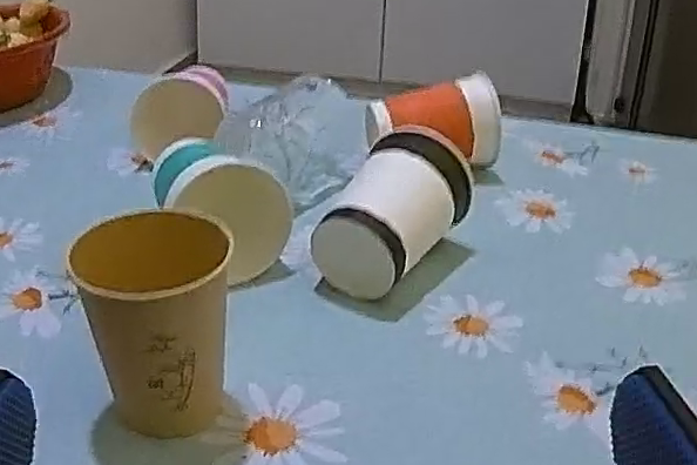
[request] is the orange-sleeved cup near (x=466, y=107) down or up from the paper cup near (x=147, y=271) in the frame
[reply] Up.
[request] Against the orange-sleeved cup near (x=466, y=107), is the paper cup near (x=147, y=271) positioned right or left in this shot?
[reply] Left.
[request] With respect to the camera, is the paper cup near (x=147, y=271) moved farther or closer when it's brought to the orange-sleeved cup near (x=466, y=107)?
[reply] Farther.
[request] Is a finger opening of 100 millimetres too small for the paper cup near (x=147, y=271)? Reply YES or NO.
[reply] NO.
